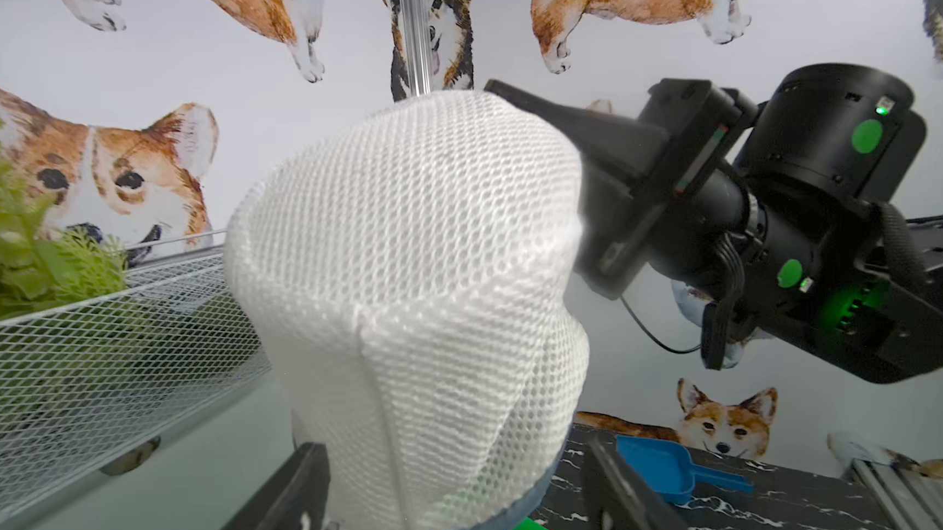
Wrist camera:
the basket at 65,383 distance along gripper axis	10.4 centimeters.
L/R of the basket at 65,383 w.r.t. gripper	Left.
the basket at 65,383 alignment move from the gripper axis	Left by 23.8 centimeters and down by 7.8 centimeters.
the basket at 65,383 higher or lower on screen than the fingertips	Higher.
